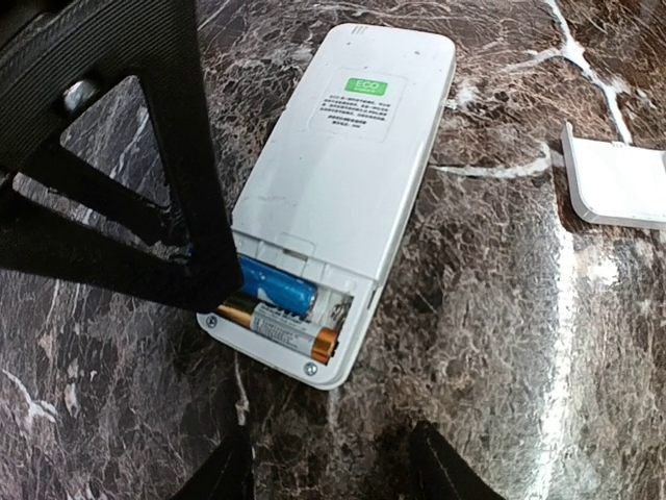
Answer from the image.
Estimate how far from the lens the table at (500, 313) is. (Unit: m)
0.102
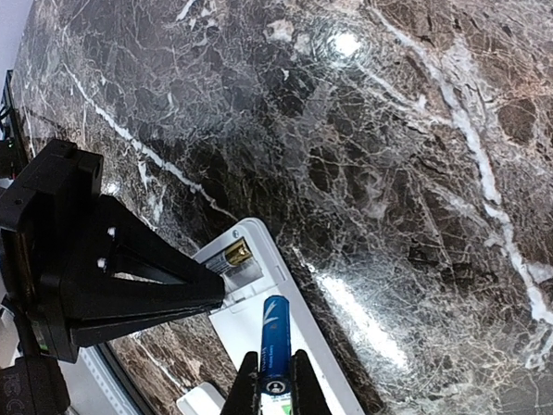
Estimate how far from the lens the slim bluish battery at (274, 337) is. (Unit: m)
0.099
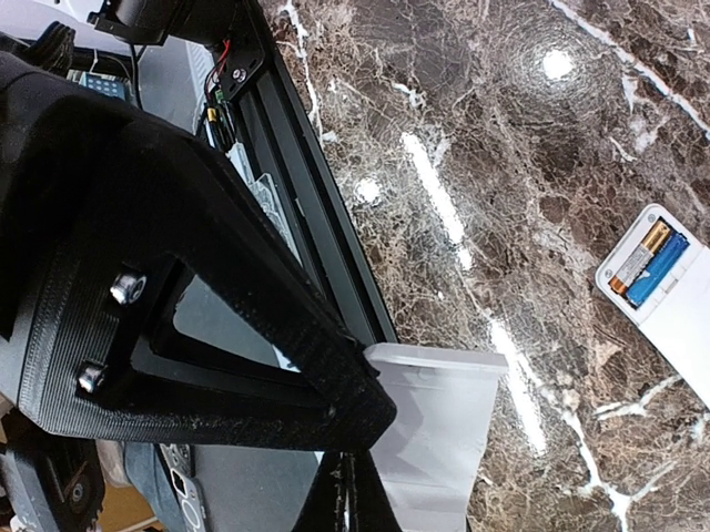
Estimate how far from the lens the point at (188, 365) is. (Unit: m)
0.090
